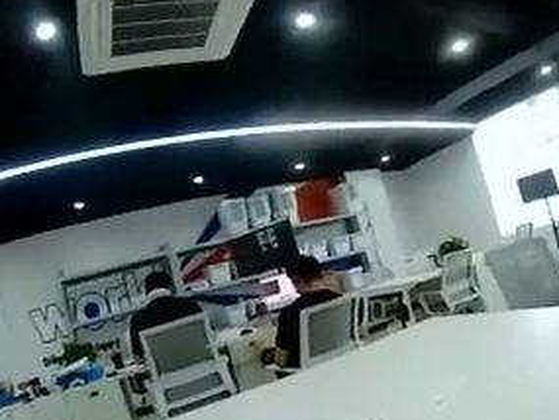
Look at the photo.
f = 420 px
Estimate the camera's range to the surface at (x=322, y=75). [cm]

379.4cm

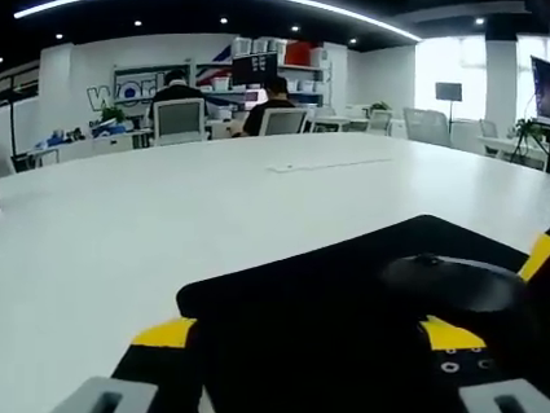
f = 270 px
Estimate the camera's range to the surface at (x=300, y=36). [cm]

481.5cm

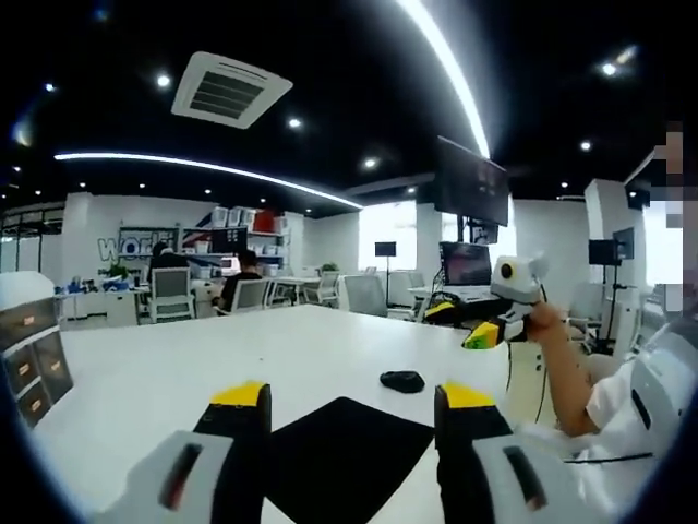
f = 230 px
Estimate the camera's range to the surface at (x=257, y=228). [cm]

520.2cm

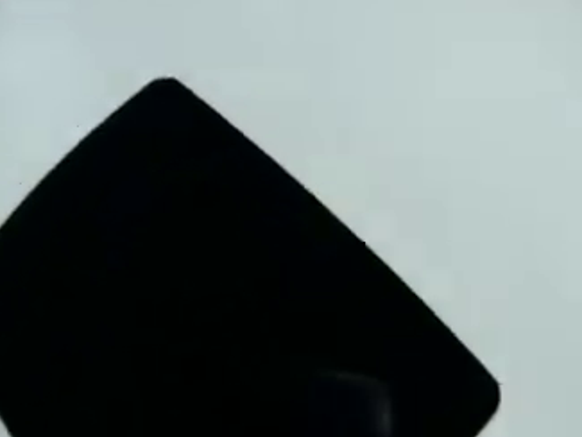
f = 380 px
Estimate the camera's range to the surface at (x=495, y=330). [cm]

15.7cm

